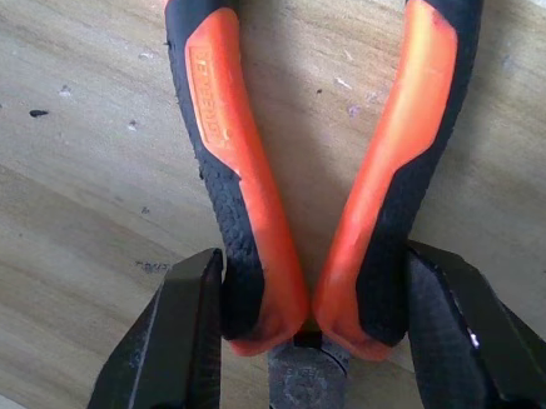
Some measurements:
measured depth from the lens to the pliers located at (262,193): 93 millimetres
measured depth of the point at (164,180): 110 millimetres
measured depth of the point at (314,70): 101 millimetres
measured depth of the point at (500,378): 62 millimetres
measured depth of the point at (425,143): 89 millimetres
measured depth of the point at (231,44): 94 millimetres
